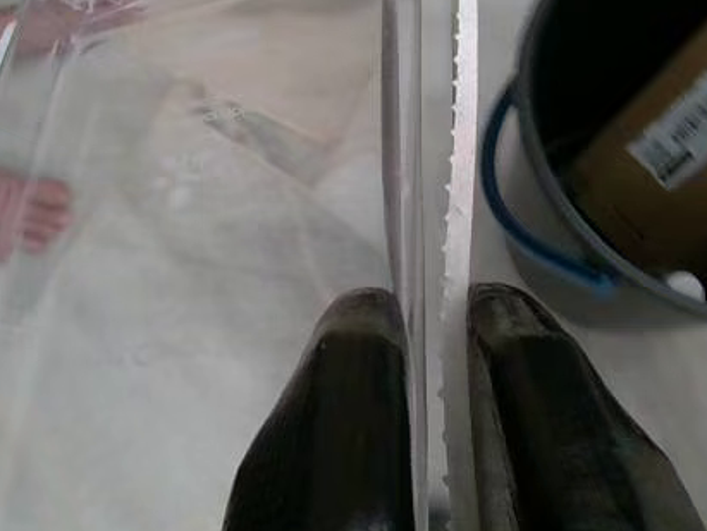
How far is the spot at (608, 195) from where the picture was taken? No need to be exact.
0.65 m
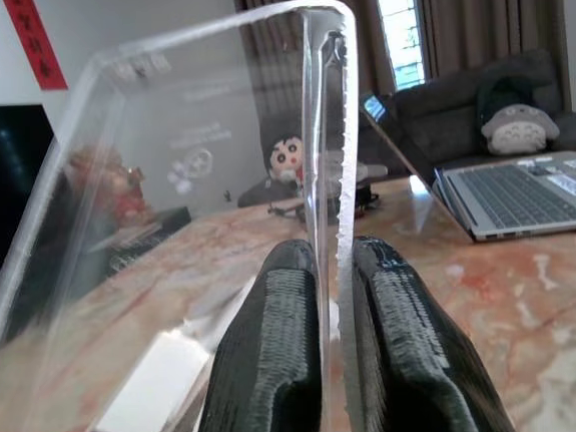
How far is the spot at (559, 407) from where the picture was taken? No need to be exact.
0.26 m
